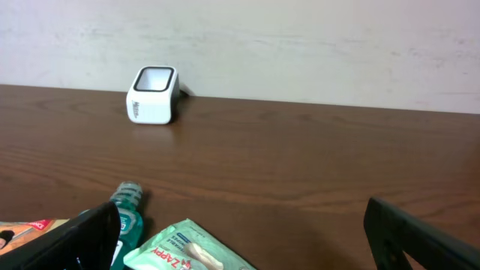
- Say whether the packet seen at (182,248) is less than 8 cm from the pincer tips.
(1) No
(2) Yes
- 1
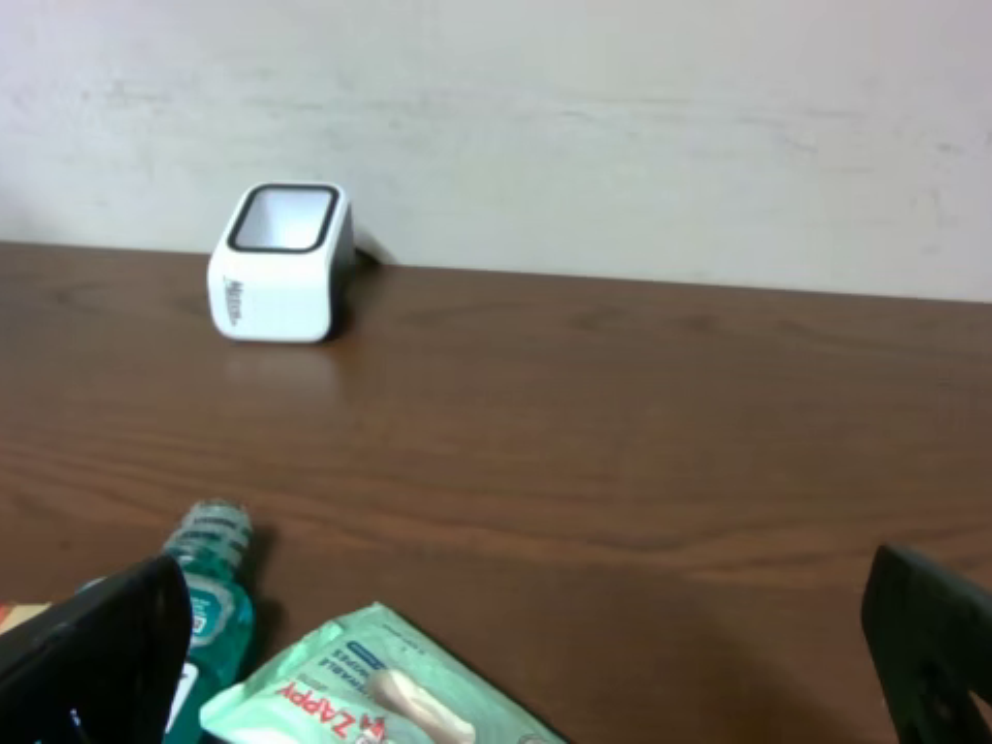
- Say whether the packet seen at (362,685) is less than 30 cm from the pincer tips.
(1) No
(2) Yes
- 2
